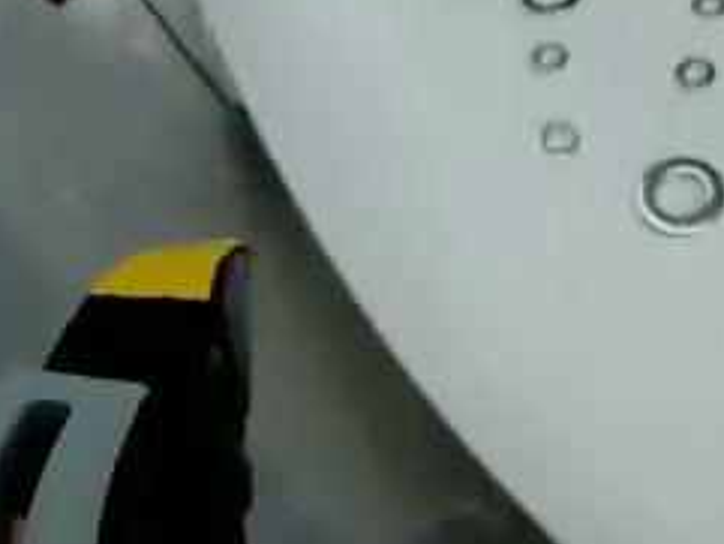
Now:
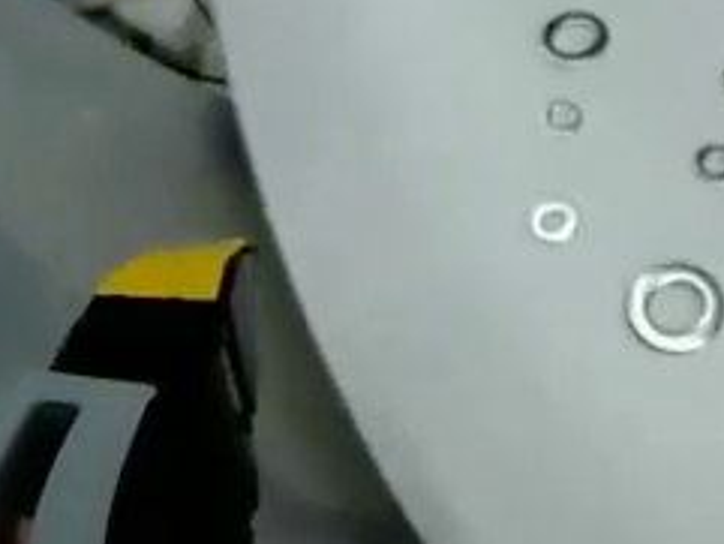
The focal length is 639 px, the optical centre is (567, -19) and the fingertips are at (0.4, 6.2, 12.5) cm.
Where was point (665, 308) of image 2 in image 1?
[669, 197]
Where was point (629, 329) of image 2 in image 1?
[638, 218]
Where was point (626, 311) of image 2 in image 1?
[634, 203]
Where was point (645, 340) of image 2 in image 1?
[655, 226]
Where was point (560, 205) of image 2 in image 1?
[560, 125]
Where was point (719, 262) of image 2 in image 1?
[713, 155]
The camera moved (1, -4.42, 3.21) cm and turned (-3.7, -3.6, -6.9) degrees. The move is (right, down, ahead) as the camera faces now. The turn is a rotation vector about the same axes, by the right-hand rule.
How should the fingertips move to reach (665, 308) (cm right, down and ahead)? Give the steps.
Same point in image 1: (669, 197)
Lens distortion: too large to triangulate
Depth by eye ≈ 21.1 cm
Right of the camera ≈ 3.6 cm
Down from the camera ≈ 12.0 cm
From the fingertips = (right, down, depth) - fingertips = (3.6, 12.0, 21.1) - (0.4, 6.2, 12.5) = (3.2, 5.8, 8.6) cm
If I closed now, would that point be between the fingertips? no
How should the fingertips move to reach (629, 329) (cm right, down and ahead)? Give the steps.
Same point in image 1: (638, 218)
Lens distortion: too large to triangulate
Depth by eye ≈ 20.6 cm
Right of the camera ≈ 2.2 cm
Down from the camera ≈ 12.6 cm
From the fingertips = (right, down, depth) - fingertips = (2.2, 12.6, 20.6) - (0.4, 6.2, 12.5) = (1.8, 6.4, 8.1) cm
If I closed now, would that point be between the fingertips? no
